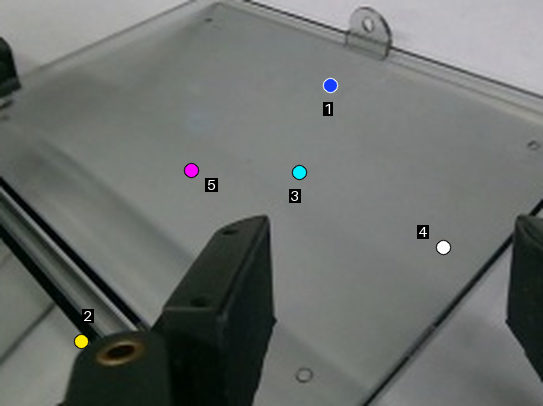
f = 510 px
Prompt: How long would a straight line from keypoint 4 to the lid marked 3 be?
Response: 57 mm

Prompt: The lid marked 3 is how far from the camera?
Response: 172 mm

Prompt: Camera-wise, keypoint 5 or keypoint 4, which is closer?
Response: keypoint 4

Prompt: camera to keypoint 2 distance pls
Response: 170 mm

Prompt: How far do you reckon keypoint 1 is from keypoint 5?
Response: 59 mm

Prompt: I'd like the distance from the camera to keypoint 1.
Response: 188 mm

